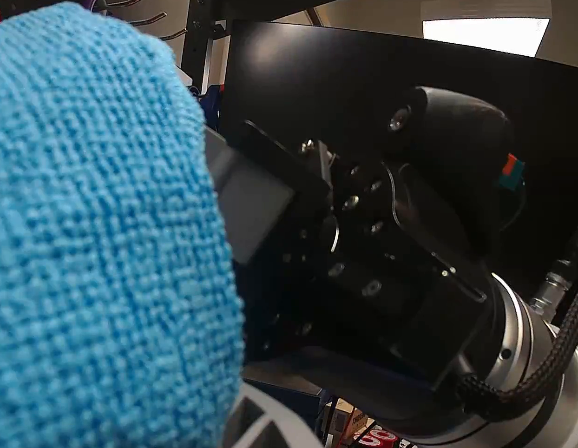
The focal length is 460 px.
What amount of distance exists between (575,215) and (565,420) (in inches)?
20.73

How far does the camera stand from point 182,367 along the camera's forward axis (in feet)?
0.231

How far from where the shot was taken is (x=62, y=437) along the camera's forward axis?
0.182 ft

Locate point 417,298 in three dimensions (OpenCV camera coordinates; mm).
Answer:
(24, 14, 88)

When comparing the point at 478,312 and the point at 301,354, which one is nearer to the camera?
the point at 478,312

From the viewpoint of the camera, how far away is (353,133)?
0.614 m

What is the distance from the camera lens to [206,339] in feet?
0.248

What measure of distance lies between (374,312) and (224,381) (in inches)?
1.33

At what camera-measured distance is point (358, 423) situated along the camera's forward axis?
39.28 inches

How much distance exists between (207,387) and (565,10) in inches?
111.61

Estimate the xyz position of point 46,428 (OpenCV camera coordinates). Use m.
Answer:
(-0.032, 0.028, 0.054)

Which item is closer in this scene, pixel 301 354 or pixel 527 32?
pixel 301 354

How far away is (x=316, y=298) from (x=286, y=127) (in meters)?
0.514

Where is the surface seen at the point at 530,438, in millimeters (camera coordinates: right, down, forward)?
(93, 79, 167)

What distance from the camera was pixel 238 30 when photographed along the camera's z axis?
2.021 ft

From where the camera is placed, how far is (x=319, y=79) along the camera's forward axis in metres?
0.615

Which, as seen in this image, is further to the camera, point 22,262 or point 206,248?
point 206,248

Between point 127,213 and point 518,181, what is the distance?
0.535 ft

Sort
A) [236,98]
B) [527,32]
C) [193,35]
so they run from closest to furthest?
[236,98]
[193,35]
[527,32]

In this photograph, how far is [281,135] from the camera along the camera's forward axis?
0.612 m

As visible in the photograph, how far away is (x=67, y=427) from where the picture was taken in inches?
2.21

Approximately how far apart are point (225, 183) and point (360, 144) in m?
0.516

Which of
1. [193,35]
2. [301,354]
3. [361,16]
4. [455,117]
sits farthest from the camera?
[361,16]
